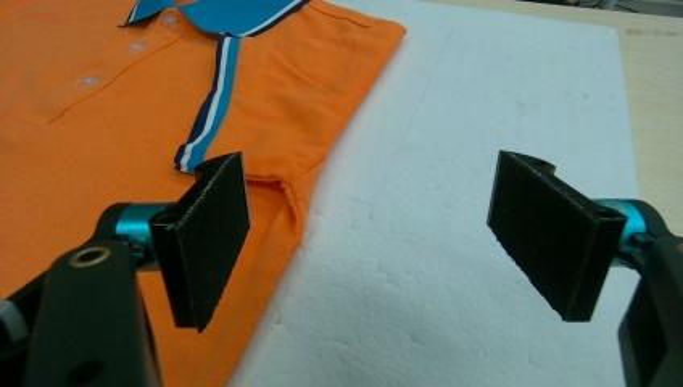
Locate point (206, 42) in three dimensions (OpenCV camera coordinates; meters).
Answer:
(-0.112, -0.125, 0.290)

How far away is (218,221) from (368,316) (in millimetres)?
78

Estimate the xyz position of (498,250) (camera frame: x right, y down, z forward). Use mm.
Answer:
(71, 26, 157)

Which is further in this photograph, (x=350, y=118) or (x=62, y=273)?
(x=350, y=118)

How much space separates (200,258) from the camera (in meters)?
0.080

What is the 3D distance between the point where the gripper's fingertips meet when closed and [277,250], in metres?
0.057

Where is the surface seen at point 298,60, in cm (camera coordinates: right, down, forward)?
(-3.1, -9.9, 26.0)

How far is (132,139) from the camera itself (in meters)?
0.214

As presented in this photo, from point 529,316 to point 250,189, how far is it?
139 millimetres

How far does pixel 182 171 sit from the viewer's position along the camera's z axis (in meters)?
0.192

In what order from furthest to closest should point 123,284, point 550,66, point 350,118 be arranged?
point 550,66 > point 350,118 > point 123,284

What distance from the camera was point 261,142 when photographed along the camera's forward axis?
20.0 cm

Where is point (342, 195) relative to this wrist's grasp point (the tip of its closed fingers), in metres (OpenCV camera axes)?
(-0.008, -0.005, 0.069)

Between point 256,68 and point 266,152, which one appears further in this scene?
point 256,68

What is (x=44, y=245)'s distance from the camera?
0.548 ft

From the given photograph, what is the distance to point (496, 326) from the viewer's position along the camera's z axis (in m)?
0.136

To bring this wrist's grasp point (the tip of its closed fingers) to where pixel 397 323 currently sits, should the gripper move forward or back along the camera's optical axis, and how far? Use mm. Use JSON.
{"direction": "forward", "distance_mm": 26}

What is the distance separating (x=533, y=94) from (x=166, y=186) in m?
0.235

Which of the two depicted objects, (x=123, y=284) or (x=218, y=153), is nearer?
(x=123, y=284)

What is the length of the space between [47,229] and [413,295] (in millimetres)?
180

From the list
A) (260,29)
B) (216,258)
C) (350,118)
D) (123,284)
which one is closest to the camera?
(123,284)

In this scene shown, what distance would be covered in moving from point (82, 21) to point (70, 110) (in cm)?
16.1

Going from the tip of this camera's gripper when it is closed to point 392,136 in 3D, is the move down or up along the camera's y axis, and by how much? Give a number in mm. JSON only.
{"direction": "up", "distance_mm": 40}

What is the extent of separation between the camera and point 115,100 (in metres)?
0.239

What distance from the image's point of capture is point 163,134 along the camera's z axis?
0.709ft

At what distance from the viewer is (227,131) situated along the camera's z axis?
8.26 inches

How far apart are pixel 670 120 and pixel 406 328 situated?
0.246 meters
